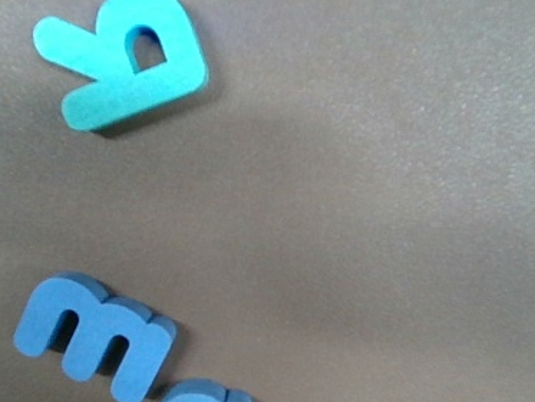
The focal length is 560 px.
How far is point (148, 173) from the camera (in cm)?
13.5
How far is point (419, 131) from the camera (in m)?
0.129
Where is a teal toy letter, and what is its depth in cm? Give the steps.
Position in the image: (122, 89)
Edges: (74, 72), (190, 27)
Span in the image = √((190 - 74)² + (72 - 27)²) = 124 px
True span ≈ 2.8 cm
Distance = focal length · true span / span in the image = 560 · 2.8 / 124 = 12.6 cm
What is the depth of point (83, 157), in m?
0.135
